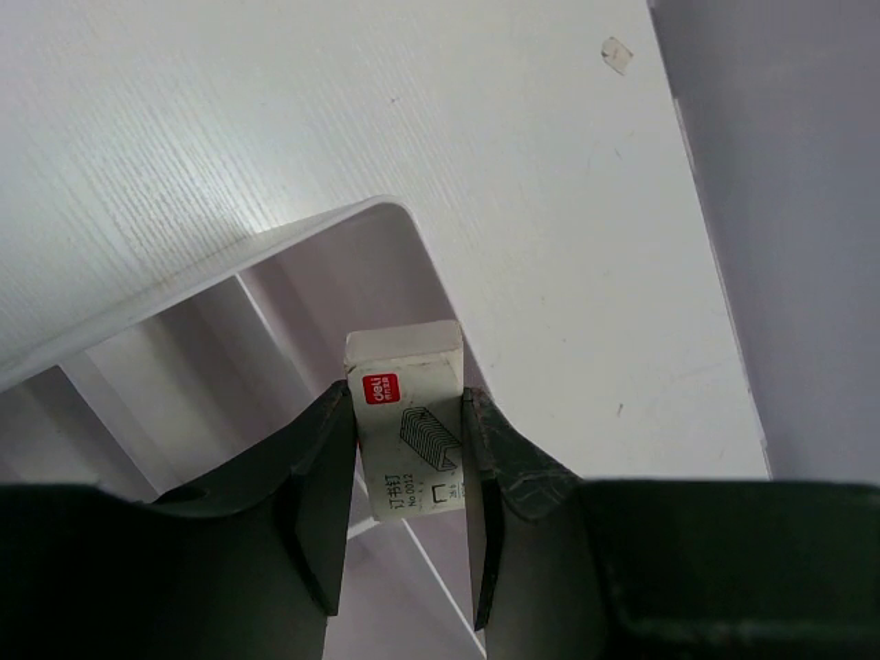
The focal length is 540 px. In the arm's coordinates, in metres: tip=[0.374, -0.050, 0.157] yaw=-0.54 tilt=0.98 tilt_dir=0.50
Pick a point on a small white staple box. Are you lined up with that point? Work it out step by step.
Small white staple box: pixel (402, 360)
Spot straight below the gripper: (410, 395)
Error right in the picture ≈ -0.011 m
Error up in the picture ≈ 0.012 m
Picture right, in the arm's axes = (cos(yaw), sin(yaw)) = (cos(-0.54), sin(-0.54)) = (0.858, -0.514)
Picture up, in the arm's axes = (-sin(yaw), cos(yaw)) = (0.514, 0.858)
Move = error right * picture right + error up * picture up = -0.011 * (0.858, -0.514) + 0.012 * (0.514, 0.858) = (-0.003, 0.016) m
New position = tip + move = (0.374, -0.050) + (-0.003, 0.016) = (0.371, -0.034) m
Length of the move = sqrt((-0.003)^2 + 0.016^2) = 0.016 m
Lined up (within 0.02 m)? 0.016 < 0.02, so yes
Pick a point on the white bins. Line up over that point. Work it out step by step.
White bins: pixel (275, 248)
Spot straight below the gripper: (410, 395)
Error right in the picture ≈ -0.027 m
Error up in the picture ≈ 0.041 m
Picture right, in the arm's axes = (cos(yaw), sin(yaw)) = (cos(-0.54), sin(-0.54)) = (0.858, -0.514)
Picture up, in the arm's axes = (-sin(yaw), cos(yaw)) = (0.514, 0.858)
Move = error right * picture right + error up * picture up = -0.027 * (0.858, -0.514) + 0.041 * (0.514, 0.858) = (-0.002, 0.049) m
New position = tip + move = (0.374, -0.050) + (-0.002, 0.049) = (0.372, -0.001) m
Length of the move = sqrt((-0.002)^2 + 0.049^2) = 0.049 m
Already lined up (within 0.02 m)? 0.049 >= 0.02, so no
